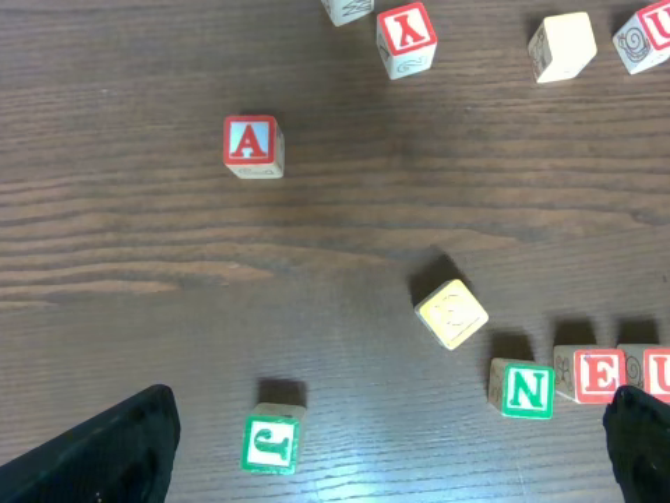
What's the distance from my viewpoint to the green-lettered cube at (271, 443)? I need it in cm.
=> 24.8cm
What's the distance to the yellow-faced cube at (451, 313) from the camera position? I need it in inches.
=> 10.2in
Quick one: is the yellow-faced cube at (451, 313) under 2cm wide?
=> no
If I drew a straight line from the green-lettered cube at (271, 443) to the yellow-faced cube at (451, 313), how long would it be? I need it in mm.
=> 123mm
